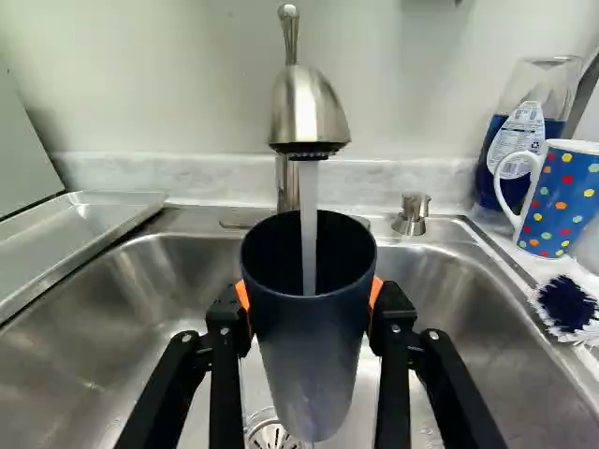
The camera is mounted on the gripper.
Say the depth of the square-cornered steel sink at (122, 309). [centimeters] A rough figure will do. 34 cm
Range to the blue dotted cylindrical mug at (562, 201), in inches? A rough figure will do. 10 in
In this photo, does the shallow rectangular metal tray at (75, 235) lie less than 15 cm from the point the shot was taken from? no
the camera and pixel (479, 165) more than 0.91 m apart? no
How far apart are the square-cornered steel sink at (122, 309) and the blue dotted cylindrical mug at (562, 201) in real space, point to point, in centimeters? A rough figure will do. 62 cm
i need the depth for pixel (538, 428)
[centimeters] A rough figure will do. 18 cm
